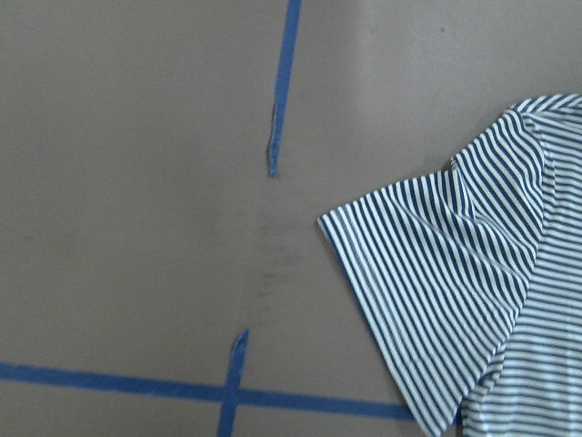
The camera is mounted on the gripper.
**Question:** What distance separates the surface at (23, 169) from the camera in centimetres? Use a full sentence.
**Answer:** From the lens, the surface at (23, 169) is about 27.3cm away.

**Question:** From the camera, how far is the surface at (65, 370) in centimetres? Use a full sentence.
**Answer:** Seen from the camera, the surface at (65, 370) lies at a depth of 26.2cm.

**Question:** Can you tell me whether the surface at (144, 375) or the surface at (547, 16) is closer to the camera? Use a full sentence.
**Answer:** In this photo, of the surface at (144, 375) and the surface at (547, 16), the one closer to the camera is the surface at (144, 375).

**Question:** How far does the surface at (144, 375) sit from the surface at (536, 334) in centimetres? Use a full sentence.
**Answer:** From the surface at (536, 334) to the surface at (144, 375) it is 28.1cm.

